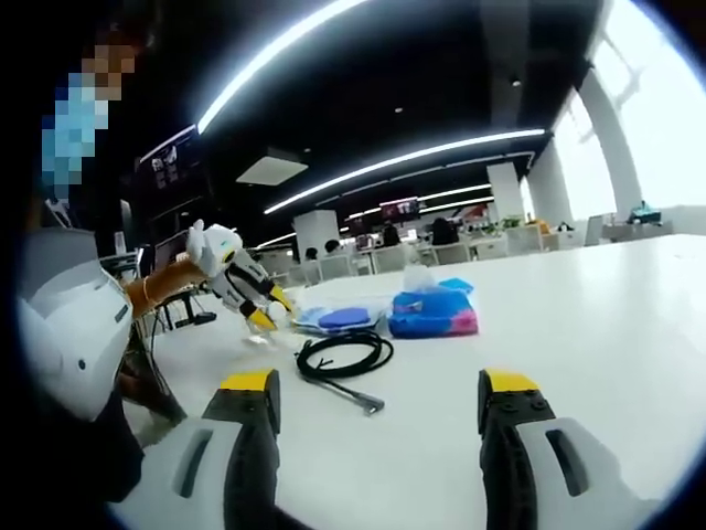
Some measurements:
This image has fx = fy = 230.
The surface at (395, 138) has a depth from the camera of 359.5 centimetres.
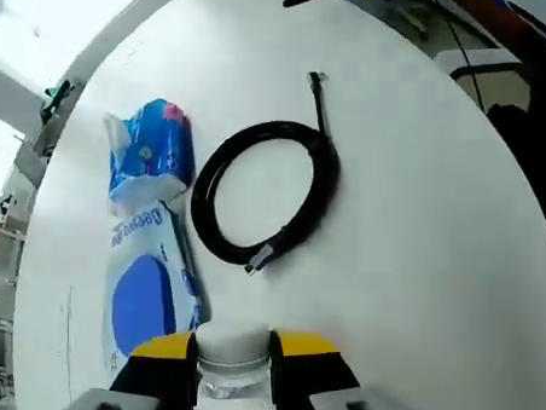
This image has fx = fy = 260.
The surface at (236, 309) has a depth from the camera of 18.3 centimetres.
